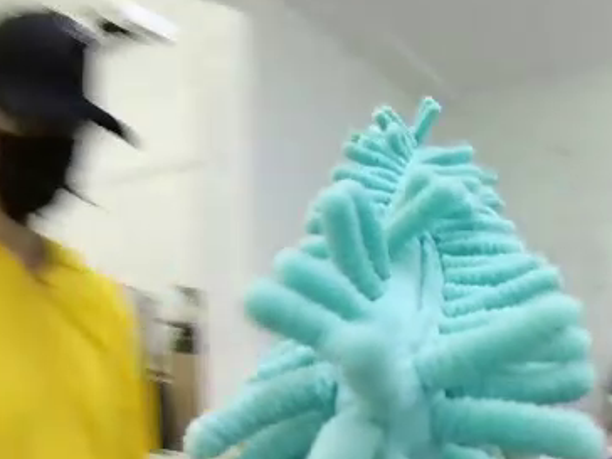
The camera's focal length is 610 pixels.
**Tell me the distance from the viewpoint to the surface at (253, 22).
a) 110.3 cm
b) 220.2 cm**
b

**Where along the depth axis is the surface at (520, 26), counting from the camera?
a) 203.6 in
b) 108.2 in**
b

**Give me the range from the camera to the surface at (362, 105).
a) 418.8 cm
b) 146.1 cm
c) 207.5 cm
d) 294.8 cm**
d

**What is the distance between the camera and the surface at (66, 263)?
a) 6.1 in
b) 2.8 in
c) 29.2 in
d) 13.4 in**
c

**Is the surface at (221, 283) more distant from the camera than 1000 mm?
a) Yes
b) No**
a

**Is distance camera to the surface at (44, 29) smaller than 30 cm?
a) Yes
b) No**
b

